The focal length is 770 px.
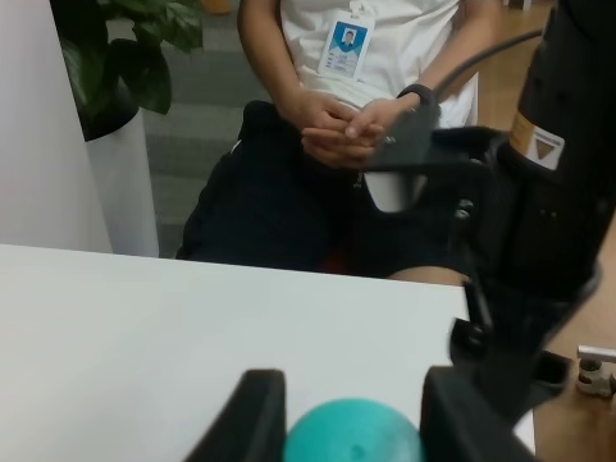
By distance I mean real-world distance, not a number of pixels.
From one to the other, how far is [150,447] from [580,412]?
1190mm

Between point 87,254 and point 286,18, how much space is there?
0.593 metres

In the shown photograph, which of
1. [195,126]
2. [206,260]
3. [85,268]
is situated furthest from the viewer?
[195,126]

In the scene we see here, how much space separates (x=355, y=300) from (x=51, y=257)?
0.908 feet

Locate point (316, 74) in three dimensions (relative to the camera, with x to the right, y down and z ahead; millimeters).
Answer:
(13, -230, 1145)

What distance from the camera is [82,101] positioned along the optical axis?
3.767ft

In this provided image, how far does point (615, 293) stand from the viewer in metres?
1.893

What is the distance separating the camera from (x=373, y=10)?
44.41 inches

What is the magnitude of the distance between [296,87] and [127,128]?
1.145 feet

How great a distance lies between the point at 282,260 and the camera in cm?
102.3

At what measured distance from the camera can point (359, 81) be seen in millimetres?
1149

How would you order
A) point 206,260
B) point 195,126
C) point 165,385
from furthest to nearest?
1. point 195,126
2. point 206,260
3. point 165,385

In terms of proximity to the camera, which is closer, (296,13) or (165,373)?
(165,373)

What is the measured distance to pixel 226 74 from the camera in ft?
8.228

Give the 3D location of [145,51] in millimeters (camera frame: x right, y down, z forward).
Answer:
(-257, -284, 1249)

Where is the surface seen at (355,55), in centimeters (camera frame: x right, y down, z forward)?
(6.9, -25.6, 113.6)

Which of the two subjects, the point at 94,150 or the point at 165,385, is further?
the point at 94,150

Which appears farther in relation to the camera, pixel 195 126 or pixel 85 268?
pixel 195 126

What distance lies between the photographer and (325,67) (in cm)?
114.0

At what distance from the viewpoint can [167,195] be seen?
1.895 m

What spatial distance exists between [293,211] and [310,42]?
0.263 meters

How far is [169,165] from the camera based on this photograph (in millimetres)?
2025

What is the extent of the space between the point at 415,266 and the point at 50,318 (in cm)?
51.7
